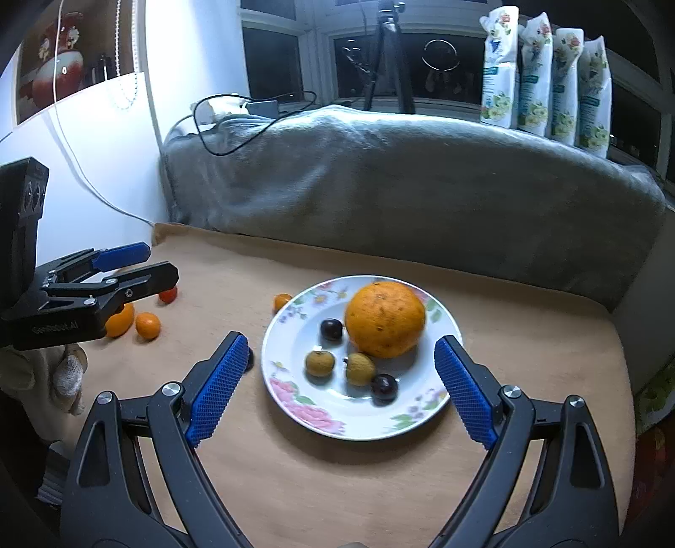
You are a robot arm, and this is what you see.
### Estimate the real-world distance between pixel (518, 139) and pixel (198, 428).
30.9 cm

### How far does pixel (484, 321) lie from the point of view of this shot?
24.4 cm

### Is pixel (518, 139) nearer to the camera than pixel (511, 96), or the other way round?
pixel (518, 139)

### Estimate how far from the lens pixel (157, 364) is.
23.5 cm

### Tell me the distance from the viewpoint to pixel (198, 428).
6.0 cm

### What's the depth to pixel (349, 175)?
27.2 cm

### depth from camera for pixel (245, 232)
39.3 cm

